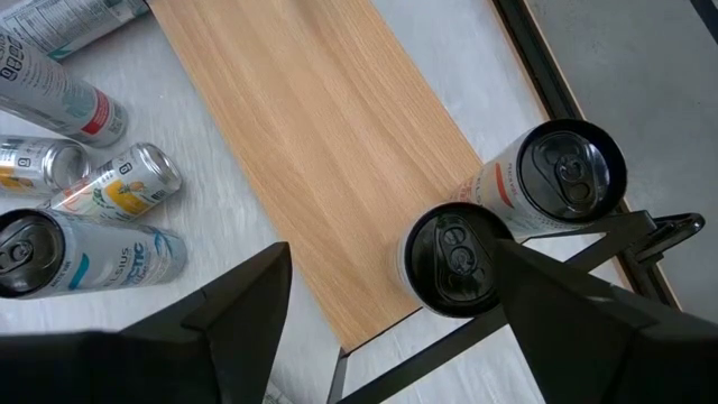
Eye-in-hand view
Operator: To push the dark lid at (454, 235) toward the pale can at (68, 253), should I put my hand on the right or left side of the dark lid, as seen from the camera?
Robot: Right.
Operator: In a mirror-image copy of the picture, is the dark lid farther left than the pale can at (68, 253)?
Robot: Yes.
Operator: As the wrist camera sees it, which direction, left or right, takes the gripper away from contact with the black-topped can at (550, 185)?
Robot: Left.
